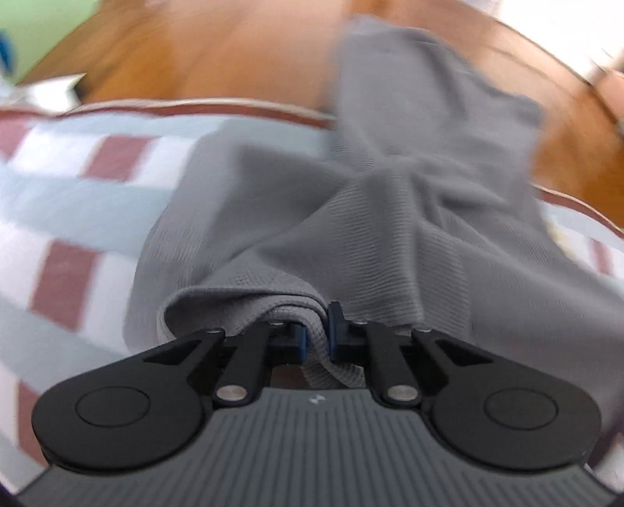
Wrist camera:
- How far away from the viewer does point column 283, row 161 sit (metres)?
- 0.179 metres
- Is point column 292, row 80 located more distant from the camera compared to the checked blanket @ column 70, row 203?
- yes
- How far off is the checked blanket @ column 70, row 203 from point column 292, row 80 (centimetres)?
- 26.5 centimetres
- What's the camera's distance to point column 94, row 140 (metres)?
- 0.213 metres
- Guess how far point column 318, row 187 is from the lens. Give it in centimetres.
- 18.0 centimetres
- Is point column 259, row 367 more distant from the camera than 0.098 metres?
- no
